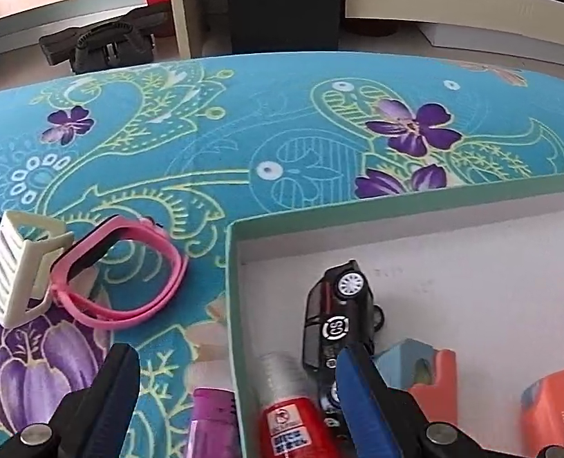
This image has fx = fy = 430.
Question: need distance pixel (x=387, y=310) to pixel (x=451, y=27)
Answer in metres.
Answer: Around 1.356 metres.

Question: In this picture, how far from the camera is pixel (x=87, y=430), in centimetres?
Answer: I'd say 7.2 centimetres.

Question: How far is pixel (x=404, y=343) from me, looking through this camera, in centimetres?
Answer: About 14.9 centimetres.

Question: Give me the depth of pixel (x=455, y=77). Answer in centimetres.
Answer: It's 31.5 centimetres away.

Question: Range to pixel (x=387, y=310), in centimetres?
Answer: Around 19.1 centimetres.

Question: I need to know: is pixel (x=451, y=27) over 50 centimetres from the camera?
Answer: Yep

